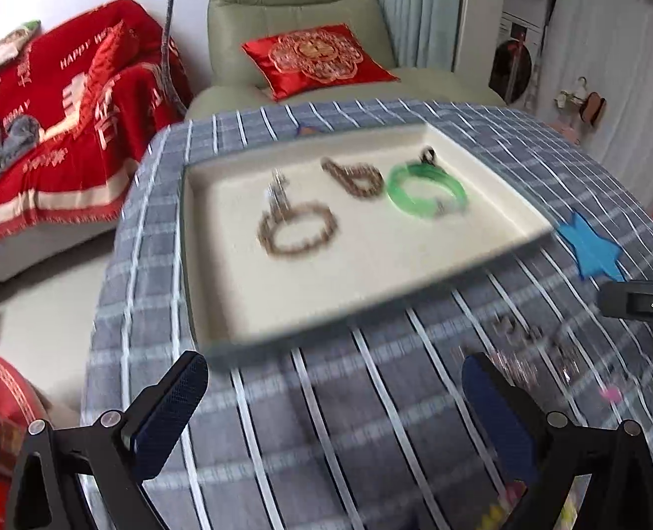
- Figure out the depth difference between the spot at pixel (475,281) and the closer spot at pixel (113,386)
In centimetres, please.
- 5.4 centimetres
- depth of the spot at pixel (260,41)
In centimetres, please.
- 86.7 centimetres
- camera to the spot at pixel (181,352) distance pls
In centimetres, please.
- 18.0 centimetres
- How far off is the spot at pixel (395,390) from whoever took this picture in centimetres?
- 16.2 centimetres
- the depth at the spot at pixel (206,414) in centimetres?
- 15.3 centimetres
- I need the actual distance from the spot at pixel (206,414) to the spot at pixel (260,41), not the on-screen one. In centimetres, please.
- 115.2 centimetres
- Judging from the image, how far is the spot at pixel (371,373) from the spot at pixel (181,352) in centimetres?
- 12.2 centimetres
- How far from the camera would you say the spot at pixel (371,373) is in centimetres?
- 17.0 centimetres
